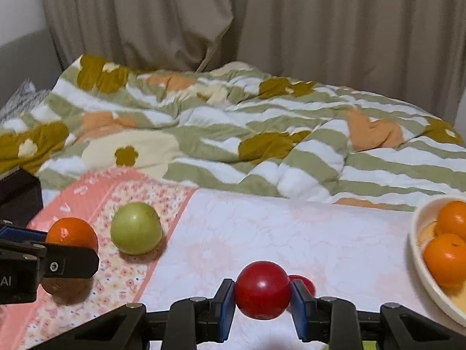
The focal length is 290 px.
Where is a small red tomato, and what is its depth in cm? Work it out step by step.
Location: (261, 286)
Edges: (262, 261), (262, 319)
Size in the image = 319 - 261 = 58 px
Real size ~ 2.7 cm
Depth = focal length * real size / size in the image = 290 * 2.7 / 58 = 13.5 cm
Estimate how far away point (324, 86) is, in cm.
108.3
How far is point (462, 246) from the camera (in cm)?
24.0
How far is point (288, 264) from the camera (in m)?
0.286
